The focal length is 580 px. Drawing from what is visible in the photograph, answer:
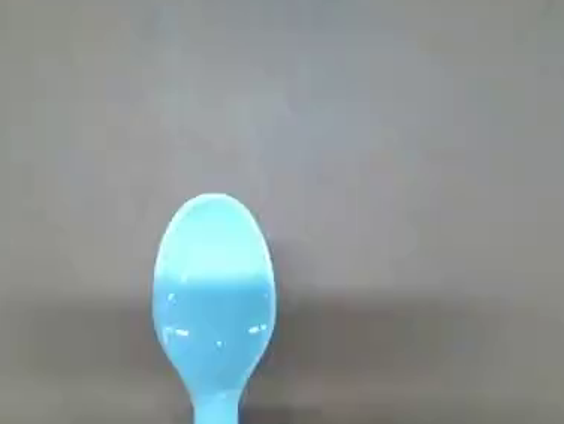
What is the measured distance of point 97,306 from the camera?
0.719 ft

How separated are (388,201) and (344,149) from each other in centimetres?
2.6

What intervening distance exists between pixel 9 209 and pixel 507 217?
191 mm

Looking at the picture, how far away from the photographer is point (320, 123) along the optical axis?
22.4cm

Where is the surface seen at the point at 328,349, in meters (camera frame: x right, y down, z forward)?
(0.018, 0.054, 0.222)

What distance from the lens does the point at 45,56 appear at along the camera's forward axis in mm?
221

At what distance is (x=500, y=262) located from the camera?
0.738ft

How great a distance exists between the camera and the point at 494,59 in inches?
8.94

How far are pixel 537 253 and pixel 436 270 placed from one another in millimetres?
39

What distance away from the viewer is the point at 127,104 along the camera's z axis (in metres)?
0.222

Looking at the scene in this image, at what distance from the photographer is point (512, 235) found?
22.5 cm

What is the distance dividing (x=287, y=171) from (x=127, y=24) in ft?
0.267

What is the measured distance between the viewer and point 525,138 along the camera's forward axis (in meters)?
0.226

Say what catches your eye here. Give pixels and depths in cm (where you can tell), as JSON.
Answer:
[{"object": "brown desk", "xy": [489, 134], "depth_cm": 22.6}, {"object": "blue spoon", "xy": [210, 295]}]

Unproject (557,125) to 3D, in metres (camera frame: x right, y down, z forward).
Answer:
(0.104, -0.032, 0.227)
